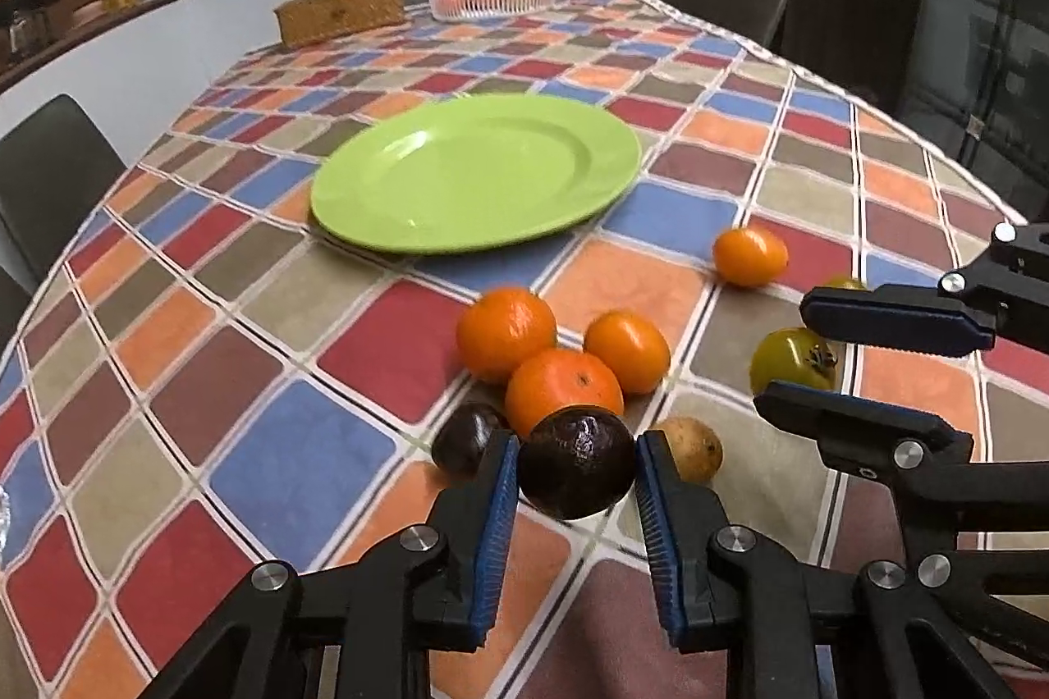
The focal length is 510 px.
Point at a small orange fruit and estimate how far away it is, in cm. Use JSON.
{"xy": [749, 253], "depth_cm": 22.9}
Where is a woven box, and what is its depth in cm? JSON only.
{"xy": [340, 13], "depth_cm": 75.5}
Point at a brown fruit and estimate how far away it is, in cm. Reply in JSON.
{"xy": [693, 448], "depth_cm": 15.6}
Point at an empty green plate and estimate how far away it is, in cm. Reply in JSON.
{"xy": [471, 181], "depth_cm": 31.7}
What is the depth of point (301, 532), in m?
0.153
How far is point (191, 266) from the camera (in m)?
0.271
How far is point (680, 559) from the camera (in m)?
0.078
